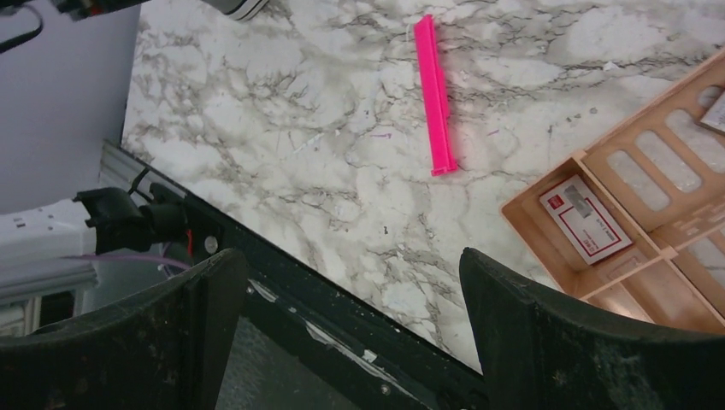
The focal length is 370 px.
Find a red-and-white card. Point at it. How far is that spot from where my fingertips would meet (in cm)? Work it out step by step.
Where the fingertips would meet: at (351, 254), depth ≈ 14.9 cm
Red-and-white card: at (586, 218), depth ≈ 30.7 cm
Ahead = object depth − fingertip depth = 30.7 − 14.9 = 15.8 cm
Right of the fingertips ≈ 19.0 cm
Down from the fingertips ≈ -1.0 cm
Total distance = √(ahead² + right² + down²) = √(15.8² + 19.0² + (-1.0)²) = 24.7 cm
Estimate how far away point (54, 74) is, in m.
0.63
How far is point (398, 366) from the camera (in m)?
0.43
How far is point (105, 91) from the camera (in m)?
0.70
